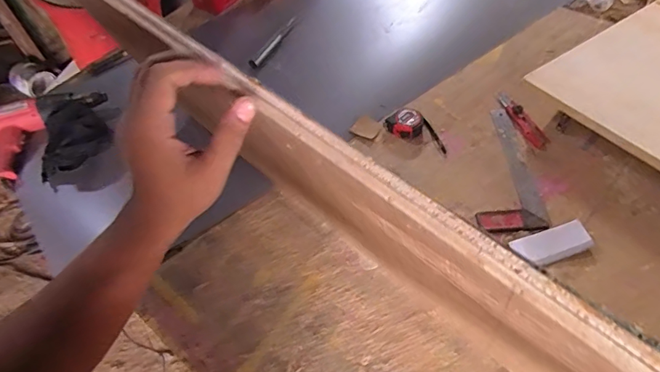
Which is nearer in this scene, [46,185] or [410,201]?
[410,201]

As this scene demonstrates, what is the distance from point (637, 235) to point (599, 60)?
41.2 centimetres

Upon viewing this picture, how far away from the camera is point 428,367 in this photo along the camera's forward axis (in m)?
0.693

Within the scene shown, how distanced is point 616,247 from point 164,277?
31.39 inches

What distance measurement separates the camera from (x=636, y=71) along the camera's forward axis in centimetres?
97.0

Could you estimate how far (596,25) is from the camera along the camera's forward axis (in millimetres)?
1174

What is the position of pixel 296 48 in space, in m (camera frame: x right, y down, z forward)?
(-0.092, -0.375, 1.239)

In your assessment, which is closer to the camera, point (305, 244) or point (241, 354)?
point (241, 354)

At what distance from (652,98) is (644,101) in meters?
0.024

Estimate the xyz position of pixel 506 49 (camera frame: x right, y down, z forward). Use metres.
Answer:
(0.435, -0.336, 1.120)

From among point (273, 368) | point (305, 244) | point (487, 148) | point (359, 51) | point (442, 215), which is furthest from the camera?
point (359, 51)

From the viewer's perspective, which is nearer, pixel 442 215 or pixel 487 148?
pixel 442 215

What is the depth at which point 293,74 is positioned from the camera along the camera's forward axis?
1259 mm

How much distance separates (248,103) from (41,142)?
2.898 feet

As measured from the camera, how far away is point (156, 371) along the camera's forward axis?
1579mm

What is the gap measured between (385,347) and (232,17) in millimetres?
1015

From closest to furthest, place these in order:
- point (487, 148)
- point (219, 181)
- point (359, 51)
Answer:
1. point (219, 181)
2. point (487, 148)
3. point (359, 51)

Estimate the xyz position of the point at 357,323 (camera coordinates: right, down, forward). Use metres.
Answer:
(0.045, 0.225, 0.743)

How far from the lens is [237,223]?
878 millimetres

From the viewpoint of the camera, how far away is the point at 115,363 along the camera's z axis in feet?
5.284

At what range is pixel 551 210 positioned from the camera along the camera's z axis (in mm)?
834

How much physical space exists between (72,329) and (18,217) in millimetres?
2113

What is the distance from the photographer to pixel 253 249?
83.6cm
